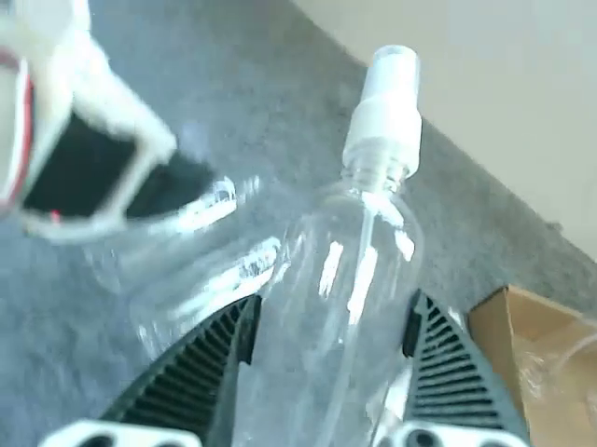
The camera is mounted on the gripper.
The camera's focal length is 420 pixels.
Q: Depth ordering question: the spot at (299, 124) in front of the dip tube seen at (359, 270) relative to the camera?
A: No.
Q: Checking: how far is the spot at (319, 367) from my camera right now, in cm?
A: 11.6
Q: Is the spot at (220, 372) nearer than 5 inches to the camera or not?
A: Yes.
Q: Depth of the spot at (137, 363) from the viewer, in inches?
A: 8.2
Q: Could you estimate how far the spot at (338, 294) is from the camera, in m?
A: 0.115
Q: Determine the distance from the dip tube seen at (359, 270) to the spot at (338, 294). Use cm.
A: 0.9
